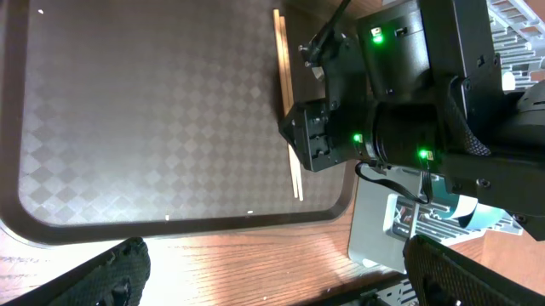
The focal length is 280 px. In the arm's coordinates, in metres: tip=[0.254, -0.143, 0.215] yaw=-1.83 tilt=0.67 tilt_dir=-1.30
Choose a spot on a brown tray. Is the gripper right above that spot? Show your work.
Brown tray: pixel (142, 141)
Spot straight below the gripper: (148, 161)
Gap right in the image ~ -0.004 m
Gap up in the image ~ 0.021 m
Image right, in the arm's axes = (cos(yaw), sin(yaw)) = (cos(-1.83), sin(-1.83)) = (-0.256, -0.967)
Image up, in the arm's axes = (-sin(yaw), cos(yaw)) = (0.967, -0.256)
Move = gap right * image right + gap up * image up = -0.004 * (-0.256, -0.967) + 0.021 * (0.967, -0.256) = (0.021, -0.002) m
Goal = tip + move = (0.254, -0.143) + (0.021, -0.002) = (0.275, -0.145) m
Distance to move = sqrt(0.021**2 + (-0.002)**2) = 0.021 m
Lined up (within 0.02 m)? 0.021 >= 0.02, so no
